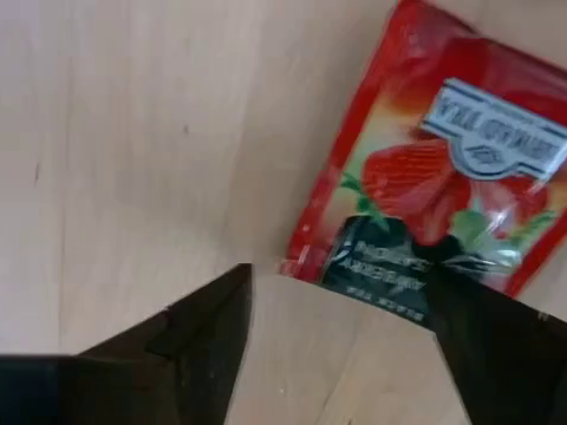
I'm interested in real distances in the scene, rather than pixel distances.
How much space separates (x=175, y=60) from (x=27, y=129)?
4.7cm

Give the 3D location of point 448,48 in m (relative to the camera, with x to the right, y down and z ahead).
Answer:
(0.035, -0.035, 0.080)

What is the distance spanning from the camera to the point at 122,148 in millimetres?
105

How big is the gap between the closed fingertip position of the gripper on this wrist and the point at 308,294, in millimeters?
11

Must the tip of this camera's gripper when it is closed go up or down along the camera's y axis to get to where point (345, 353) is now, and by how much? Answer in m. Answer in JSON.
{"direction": "down", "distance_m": 0.023}

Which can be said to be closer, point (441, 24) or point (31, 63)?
point (441, 24)

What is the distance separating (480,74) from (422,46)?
0.55 inches

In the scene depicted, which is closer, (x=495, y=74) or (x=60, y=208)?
(x=495, y=74)

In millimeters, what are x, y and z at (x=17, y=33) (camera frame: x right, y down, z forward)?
(-66, -44, 99)

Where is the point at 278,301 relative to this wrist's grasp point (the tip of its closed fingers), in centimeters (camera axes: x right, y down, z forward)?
(-1.8, 0.6, 0.5)

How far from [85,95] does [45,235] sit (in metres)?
0.046

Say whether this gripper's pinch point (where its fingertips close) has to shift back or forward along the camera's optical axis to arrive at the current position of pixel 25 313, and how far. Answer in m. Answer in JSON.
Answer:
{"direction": "forward", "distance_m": 0.022}

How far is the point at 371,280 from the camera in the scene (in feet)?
0.333

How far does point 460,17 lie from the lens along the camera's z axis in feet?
0.267

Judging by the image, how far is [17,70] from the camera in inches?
4.01

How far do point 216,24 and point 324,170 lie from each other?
0.042m

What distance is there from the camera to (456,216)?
90mm

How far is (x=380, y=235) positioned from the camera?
0.316 feet

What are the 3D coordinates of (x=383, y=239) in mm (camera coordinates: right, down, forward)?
(26, 7, 97)

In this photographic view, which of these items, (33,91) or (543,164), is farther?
(33,91)

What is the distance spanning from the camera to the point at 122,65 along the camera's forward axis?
9.7 centimetres

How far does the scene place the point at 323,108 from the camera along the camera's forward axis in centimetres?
9.3

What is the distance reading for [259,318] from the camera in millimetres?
117

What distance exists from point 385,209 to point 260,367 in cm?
6.8

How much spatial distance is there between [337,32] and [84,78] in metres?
0.064
